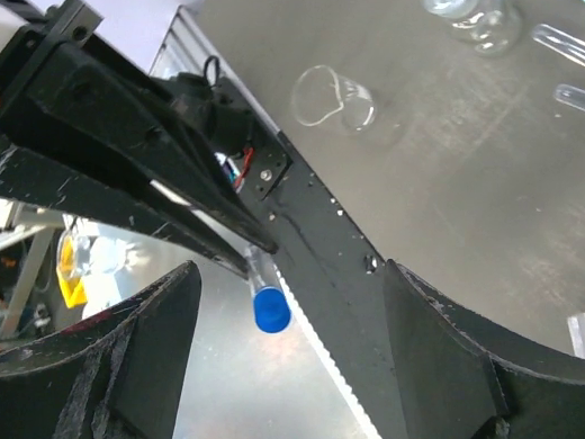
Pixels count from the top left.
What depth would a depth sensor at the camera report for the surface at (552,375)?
6.1 centimeters
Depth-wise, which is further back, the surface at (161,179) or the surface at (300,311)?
The surface at (300,311)
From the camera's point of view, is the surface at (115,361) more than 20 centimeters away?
No
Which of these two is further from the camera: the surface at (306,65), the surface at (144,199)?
The surface at (306,65)
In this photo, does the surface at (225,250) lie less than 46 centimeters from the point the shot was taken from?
Yes
